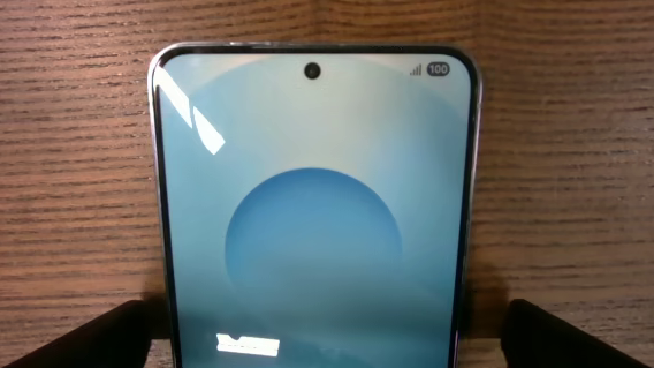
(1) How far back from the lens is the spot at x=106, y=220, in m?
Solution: 0.094 m.
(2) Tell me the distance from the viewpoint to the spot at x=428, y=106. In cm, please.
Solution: 8.6 cm.
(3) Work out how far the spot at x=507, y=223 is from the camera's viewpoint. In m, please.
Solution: 0.093 m.
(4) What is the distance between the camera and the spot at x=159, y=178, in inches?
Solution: 3.5 in.
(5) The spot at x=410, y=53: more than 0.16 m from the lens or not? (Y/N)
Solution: N.
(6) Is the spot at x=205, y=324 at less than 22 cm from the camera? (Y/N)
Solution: Y.
